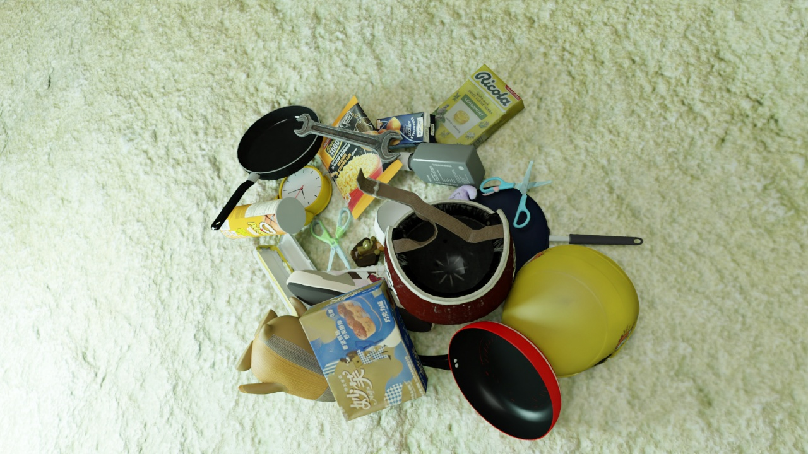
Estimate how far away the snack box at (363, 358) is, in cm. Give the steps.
Edge pixels: (340, 295), (390, 406)
Actual size ≈ 21.3 cm
Size in pixels = √((390 - 340)² + (406 - 295)²) = 122 px
Focal length ≈ 580 px
Distance from the camera = focal length × actual size / size in pixels = 580 × 21.3 / 122 = 101.3 cm
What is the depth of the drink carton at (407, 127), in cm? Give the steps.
Edge pixels: (376, 129), (435, 120)
Actual size ≈ 12.2 cm
Size in pixels = √((435 - 376)² + (129 - 120)²) = 60 px
Distance from the camera = focal length × actual size / size in pixels = 580 × 12.2 / 60 = 117.9 cm
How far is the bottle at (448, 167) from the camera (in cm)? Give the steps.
Edge pixels: (402, 161), (483, 165)
Actual size ≈ 15.8 cm
Size in pixels = √((483 - 402)² + (165 - 161)²) = 81 px
Distance from the camera = focal length × actual size / size in pixels = 580 × 15.8 / 81 = 113.1 cm
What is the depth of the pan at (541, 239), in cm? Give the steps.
Edge pixels: (477, 190), (616, 245)
Actual size ≈ 27.2 cm
Size in pixels = √((616 - 477)² + (245 - 190)²) = 149 px
Distance from the camera = focal length × actual size / size in pixels = 580 × 27.2 / 149 = 105.9 cm
